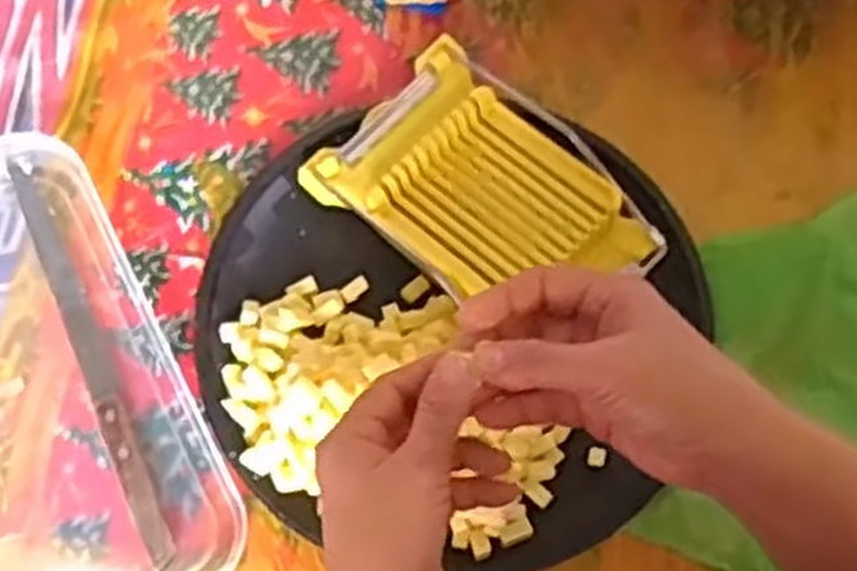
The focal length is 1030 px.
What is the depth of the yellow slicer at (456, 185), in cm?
61.5
